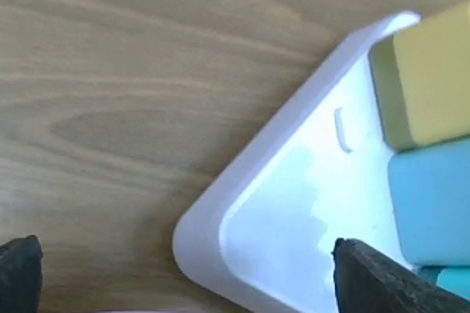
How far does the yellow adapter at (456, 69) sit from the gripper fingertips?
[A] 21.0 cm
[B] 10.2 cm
B
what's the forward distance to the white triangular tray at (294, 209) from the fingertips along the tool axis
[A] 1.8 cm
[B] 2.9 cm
B
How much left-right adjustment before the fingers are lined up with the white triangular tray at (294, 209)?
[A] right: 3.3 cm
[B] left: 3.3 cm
A
